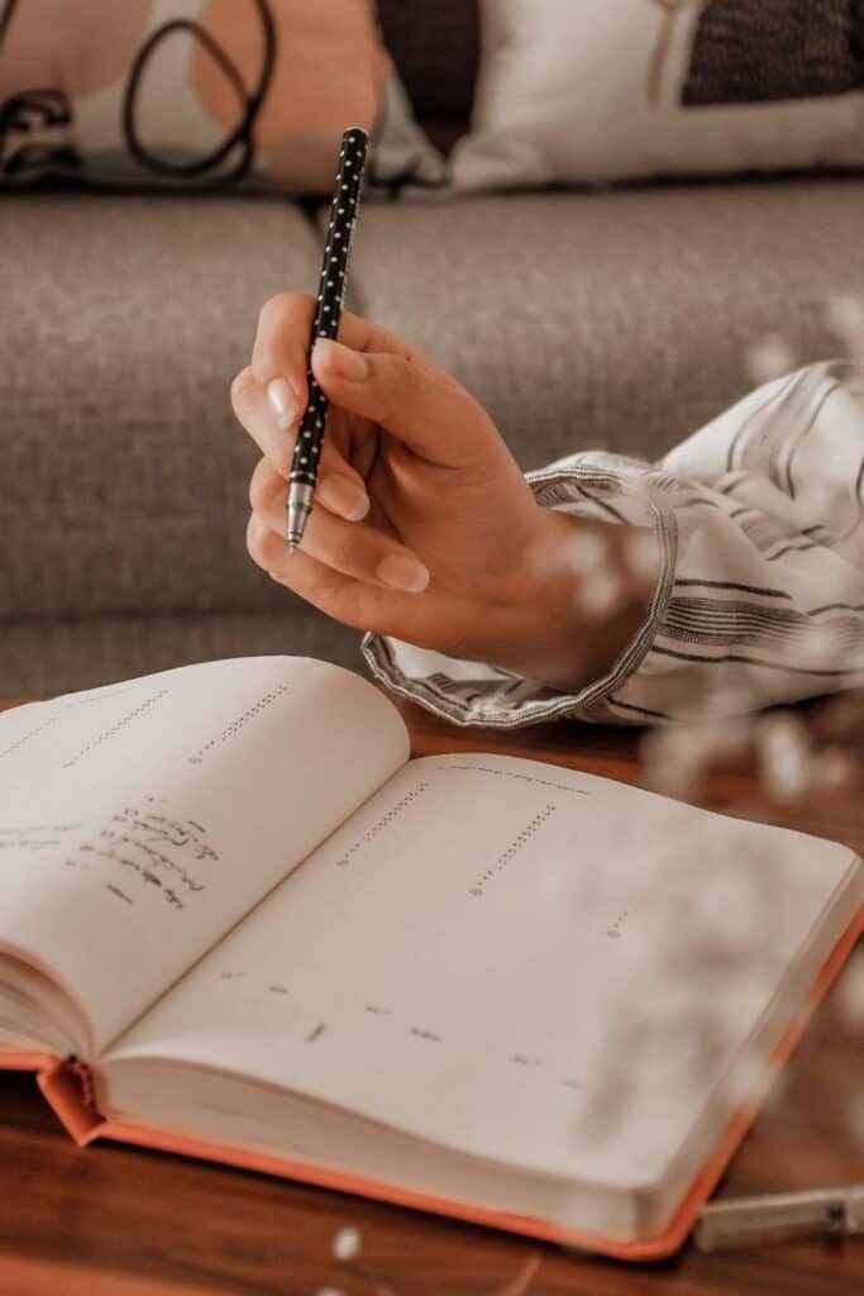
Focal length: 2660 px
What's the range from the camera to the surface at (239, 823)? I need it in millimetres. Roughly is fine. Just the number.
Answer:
788
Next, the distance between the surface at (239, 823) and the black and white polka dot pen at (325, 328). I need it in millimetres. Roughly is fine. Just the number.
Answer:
171
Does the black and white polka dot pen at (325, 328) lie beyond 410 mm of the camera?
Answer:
Yes.
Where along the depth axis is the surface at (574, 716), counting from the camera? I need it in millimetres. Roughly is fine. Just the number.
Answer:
915
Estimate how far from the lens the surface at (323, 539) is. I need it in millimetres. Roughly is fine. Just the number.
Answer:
871
